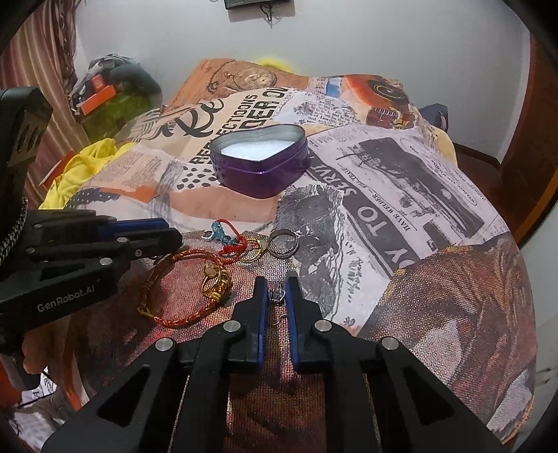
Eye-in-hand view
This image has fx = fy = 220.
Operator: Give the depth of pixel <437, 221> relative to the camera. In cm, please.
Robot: Roughly 14.1 centimetres from the viewpoint.
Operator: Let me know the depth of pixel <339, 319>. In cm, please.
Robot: Close to 10.8 centimetres.
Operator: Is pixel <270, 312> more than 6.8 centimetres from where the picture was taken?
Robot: yes
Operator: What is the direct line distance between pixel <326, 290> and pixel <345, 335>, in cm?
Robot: About 5.1 centimetres, straight-line.
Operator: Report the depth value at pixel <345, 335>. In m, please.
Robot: Depth: 0.072 metres.
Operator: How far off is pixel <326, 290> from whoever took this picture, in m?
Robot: It's about 0.122 metres away.
